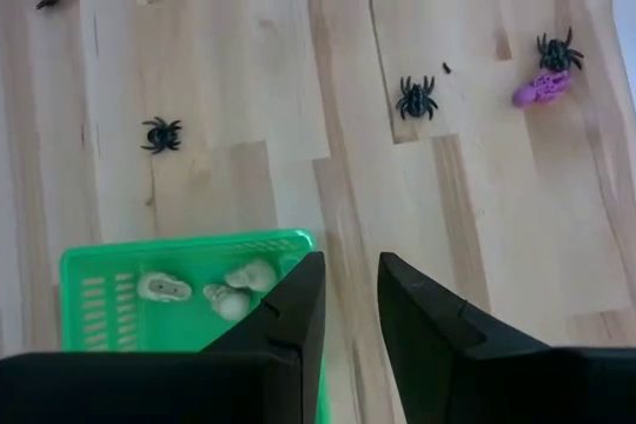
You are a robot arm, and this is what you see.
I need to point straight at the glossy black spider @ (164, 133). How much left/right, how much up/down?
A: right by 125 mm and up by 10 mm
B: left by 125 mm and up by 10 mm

B

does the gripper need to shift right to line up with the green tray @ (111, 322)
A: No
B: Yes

A

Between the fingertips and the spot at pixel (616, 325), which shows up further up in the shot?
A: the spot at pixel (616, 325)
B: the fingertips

B

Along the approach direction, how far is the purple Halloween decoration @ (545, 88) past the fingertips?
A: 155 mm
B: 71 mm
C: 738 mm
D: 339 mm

A

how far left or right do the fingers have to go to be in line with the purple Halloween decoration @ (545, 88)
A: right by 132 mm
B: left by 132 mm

A

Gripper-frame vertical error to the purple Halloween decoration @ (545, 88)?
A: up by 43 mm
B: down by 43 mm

A

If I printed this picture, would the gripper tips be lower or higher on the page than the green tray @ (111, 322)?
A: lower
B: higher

B

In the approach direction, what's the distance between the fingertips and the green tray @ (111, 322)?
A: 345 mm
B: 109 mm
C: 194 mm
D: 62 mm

B

